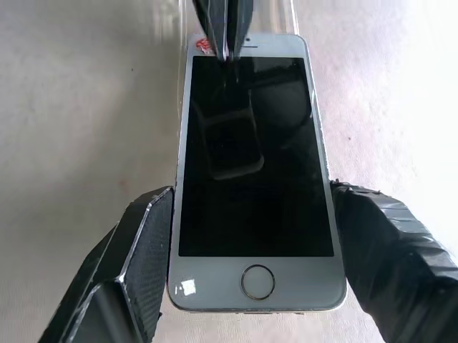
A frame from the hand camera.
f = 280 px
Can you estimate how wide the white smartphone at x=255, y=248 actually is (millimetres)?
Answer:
53
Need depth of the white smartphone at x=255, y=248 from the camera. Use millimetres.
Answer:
90
